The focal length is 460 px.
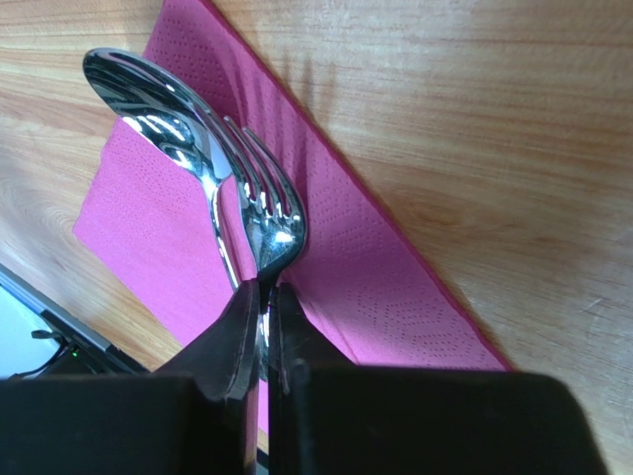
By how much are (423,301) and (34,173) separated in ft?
0.72

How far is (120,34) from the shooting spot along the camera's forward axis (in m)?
0.12

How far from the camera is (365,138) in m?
0.09

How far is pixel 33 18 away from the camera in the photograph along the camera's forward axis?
0.13m

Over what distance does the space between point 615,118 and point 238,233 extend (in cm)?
10.0

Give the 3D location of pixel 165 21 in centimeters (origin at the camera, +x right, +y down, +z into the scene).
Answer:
(-3.4, -4.9, 10.0)

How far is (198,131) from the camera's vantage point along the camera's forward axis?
0.11 m

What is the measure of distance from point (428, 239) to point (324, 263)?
3.4 centimetres

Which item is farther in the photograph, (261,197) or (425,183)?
(261,197)

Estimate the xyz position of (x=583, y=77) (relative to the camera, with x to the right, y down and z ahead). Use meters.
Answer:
(0.036, -0.022, 0.066)

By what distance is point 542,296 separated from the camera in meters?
0.10

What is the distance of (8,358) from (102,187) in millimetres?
765

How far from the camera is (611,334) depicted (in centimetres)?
9.2

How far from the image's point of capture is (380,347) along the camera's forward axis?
140 millimetres

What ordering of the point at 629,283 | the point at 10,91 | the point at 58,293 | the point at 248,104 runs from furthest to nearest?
the point at 58,293, the point at 10,91, the point at 248,104, the point at 629,283

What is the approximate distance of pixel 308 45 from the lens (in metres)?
0.09

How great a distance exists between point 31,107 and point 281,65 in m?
0.14

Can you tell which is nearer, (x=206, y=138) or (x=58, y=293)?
(x=206, y=138)

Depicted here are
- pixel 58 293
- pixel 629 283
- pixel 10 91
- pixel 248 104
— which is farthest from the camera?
pixel 58 293

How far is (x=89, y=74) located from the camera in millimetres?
109

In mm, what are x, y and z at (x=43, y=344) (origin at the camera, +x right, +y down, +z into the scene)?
(-510, 200, 794)

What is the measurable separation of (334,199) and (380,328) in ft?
0.15

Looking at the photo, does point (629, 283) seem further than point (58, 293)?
No
